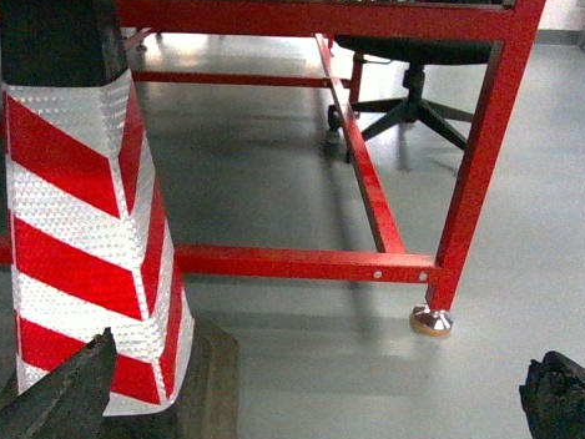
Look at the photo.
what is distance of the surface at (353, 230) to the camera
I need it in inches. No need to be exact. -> About 49 in from the camera.
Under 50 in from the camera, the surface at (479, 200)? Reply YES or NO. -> YES
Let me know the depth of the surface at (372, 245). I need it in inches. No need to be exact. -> I'd estimate 47 in.
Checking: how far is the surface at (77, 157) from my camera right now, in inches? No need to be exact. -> Roughly 19 in from the viewpoint.
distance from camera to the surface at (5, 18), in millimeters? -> About 443 mm from the camera.
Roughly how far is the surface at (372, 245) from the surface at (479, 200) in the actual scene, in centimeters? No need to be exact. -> Roughly 39 cm.
